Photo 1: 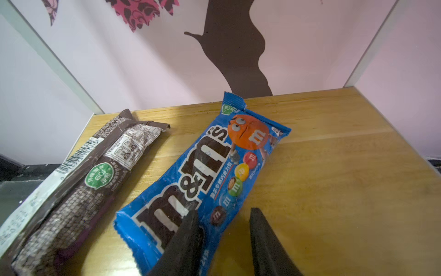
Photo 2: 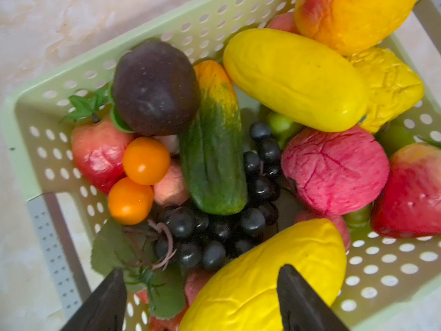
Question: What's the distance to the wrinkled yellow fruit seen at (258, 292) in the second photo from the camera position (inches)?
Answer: 5.8 inches.

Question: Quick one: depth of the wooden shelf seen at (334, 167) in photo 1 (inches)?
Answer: 4.6 inches.

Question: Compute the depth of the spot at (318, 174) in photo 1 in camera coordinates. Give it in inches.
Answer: 4.5 inches.

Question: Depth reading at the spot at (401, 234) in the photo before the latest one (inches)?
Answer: 3.5 inches.

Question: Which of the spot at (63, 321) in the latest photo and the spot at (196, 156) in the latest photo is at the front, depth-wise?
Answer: The spot at (196, 156) in the latest photo.

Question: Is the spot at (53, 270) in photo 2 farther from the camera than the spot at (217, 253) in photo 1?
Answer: Yep.

